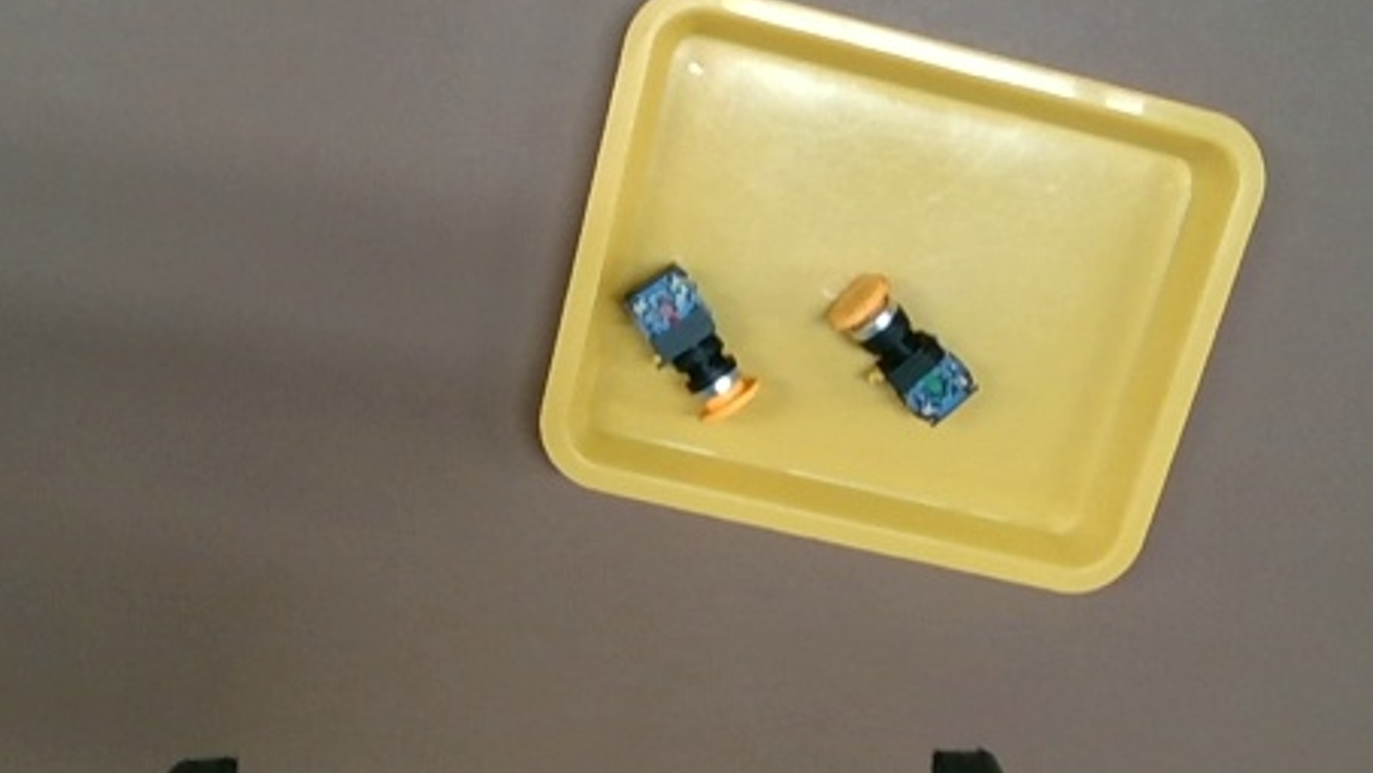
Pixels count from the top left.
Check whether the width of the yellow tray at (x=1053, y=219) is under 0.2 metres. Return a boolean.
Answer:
false
